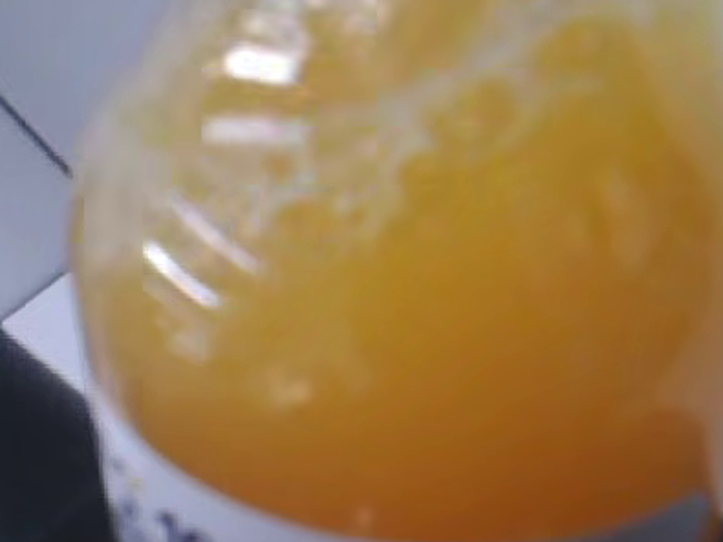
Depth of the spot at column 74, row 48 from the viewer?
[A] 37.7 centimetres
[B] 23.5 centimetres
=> A
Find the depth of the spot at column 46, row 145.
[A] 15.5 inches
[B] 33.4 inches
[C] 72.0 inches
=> A
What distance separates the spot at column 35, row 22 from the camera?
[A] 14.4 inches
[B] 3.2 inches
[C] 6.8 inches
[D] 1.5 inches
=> A
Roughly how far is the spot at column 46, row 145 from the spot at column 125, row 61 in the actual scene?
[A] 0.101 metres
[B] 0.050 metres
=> B
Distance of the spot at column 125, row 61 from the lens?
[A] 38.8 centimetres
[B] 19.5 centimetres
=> A
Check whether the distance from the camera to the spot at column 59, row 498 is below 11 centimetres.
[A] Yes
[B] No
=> B
